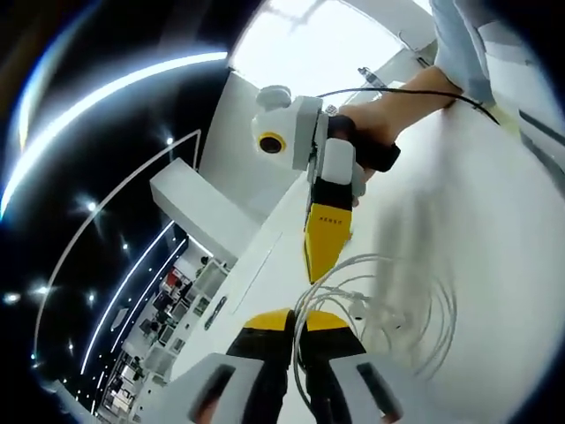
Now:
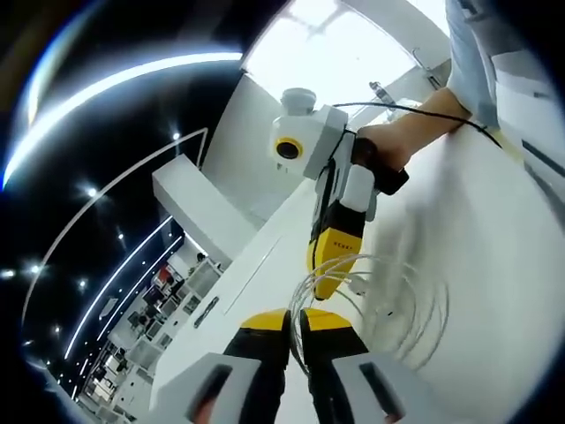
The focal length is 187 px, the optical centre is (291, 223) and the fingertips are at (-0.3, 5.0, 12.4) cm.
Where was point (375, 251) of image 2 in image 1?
[379, 248]
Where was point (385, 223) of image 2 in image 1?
[387, 217]
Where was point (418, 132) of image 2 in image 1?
[405, 108]
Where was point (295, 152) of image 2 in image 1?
[278, 145]
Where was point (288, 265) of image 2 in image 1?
[290, 259]
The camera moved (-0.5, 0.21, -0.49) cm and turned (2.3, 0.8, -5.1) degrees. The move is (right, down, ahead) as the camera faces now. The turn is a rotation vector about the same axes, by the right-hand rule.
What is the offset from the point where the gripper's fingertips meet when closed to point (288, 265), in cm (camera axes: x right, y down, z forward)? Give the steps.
Same point in image 1: (290, 259)
Lens distortion: small
Without the rotation = (290, 259) rotated by (-2.3, -0.8, 5.1) degrees = (284, 267)
Shift in x = 284 - 288 = -4 px, too small to triangulate
Depth ≈ 37.9 cm
Right of the camera ≈ -0.7 cm
Down from the camera ≈ 8.7 cm
From the fingertips = (right, down, depth) - fingertips = (-0.7, 8.7, 37.9) - (-0.3, 5.0, 12.4) = (-0.4, 3.7, 25.5) cm
Would closing now pinch that exact spot? no
